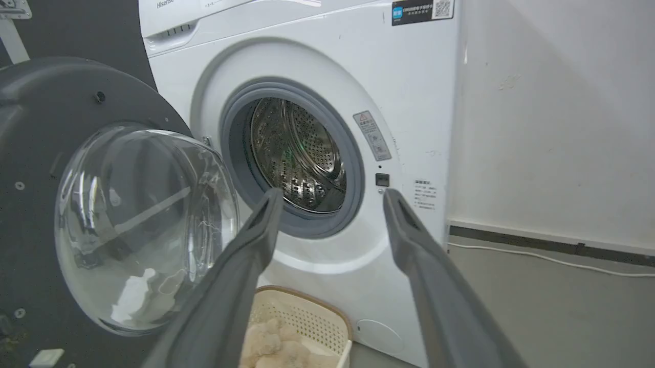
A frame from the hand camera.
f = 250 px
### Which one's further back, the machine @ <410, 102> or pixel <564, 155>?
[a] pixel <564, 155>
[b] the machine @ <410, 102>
[a] pixel <564, 155>

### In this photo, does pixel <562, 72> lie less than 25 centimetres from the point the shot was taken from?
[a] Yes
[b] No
[b] No

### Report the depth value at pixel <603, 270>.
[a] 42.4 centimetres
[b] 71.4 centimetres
[b] 71.4 centimetres

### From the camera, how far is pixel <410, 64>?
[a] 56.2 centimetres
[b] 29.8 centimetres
[b] 29.8 centimetres

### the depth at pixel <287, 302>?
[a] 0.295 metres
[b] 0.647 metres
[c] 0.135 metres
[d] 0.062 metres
[b] 0.647 metres

